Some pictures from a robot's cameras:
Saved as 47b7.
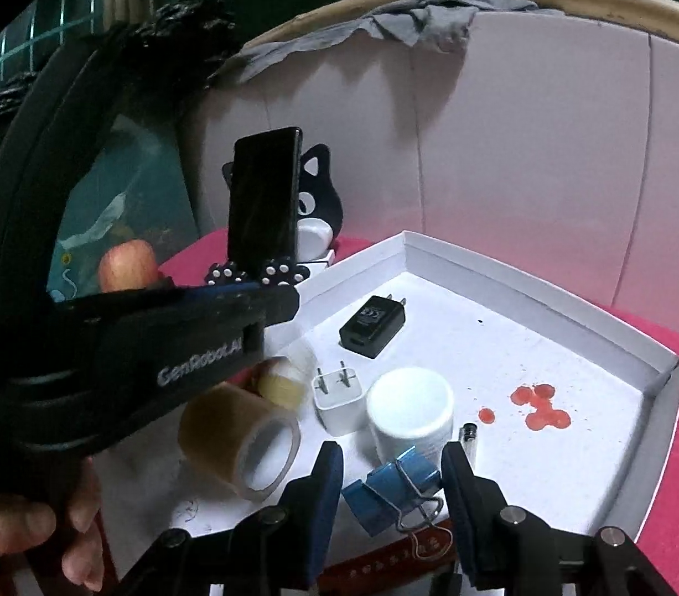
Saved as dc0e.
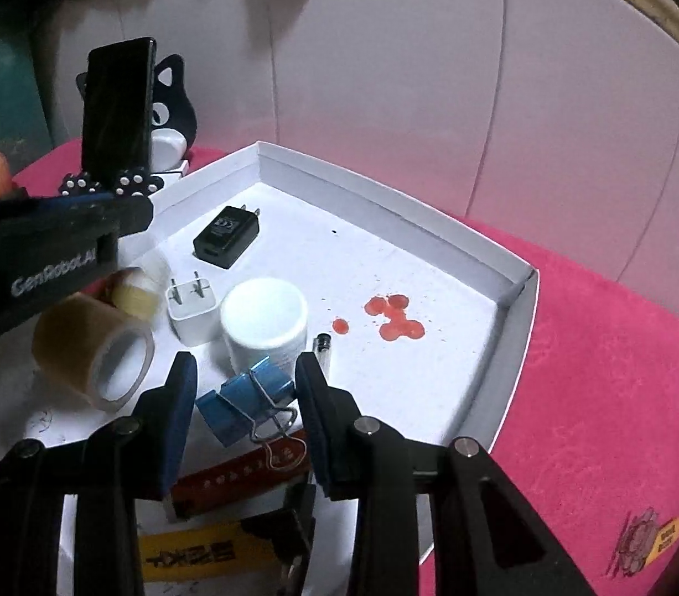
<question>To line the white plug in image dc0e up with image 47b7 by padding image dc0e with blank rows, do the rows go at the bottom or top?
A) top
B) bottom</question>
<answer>A</answer>
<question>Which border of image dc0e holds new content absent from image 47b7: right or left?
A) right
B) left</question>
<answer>A</answer>
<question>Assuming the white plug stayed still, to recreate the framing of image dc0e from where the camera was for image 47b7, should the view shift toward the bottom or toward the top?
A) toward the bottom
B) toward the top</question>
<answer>A</answer>
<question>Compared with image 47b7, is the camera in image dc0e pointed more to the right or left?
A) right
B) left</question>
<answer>A</answer>
